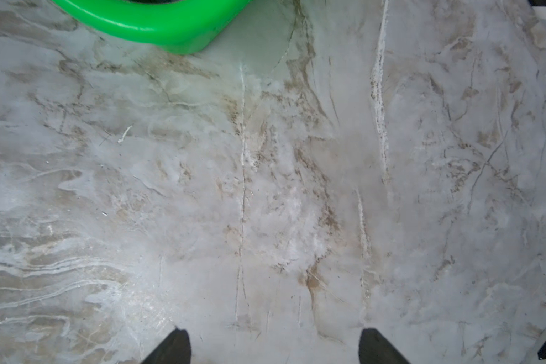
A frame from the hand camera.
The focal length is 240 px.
Prompt: At what distance from the camera does the green basket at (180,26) appear?
Response: 12.4 centimeters

Prompt: I need to line up with the green basket. How far sideways?
Response: 5.1 centimeters to the left

Prompt: In its own camera frame, must the tool tip rise or drop to point straight at the green basket?
Response: Up

